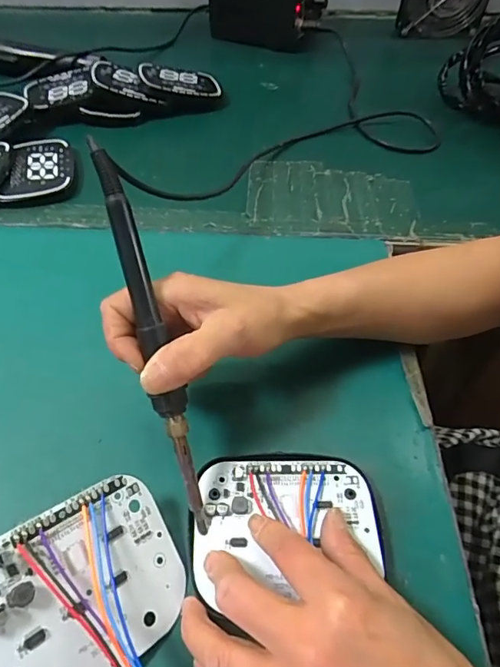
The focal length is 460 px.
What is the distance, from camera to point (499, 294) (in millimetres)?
337

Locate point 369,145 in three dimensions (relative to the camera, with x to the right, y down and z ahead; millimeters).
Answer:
(138, -221, 548)

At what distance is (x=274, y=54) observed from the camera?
0.697 m

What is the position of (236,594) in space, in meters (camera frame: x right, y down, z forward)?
(-0.007, 0.115, 0.205)

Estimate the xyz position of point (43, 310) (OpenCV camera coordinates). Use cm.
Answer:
(-16.8, -1.9, 36.1)

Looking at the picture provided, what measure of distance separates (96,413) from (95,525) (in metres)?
0.092

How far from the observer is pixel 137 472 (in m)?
0.291

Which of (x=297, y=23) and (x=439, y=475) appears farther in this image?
(x=297, y=23)

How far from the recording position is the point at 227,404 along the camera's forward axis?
32.1cm

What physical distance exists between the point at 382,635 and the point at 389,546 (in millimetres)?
89

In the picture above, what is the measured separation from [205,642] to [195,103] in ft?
1.851

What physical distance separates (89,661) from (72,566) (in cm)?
4.1

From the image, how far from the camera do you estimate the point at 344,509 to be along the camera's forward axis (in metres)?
0.277

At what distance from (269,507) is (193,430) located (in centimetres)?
6.7

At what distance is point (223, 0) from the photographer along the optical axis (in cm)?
67.6

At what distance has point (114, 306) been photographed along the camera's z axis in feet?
0.805

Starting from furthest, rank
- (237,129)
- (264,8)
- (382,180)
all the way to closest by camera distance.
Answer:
(264,8), (237,129), (382,180)

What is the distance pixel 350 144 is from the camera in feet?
1.802

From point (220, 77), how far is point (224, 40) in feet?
0.481

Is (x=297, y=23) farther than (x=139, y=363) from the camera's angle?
Yes

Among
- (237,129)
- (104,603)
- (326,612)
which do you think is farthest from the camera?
(237,129)

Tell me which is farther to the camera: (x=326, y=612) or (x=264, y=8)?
(x=264, y=8)

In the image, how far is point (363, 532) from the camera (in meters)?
0.270
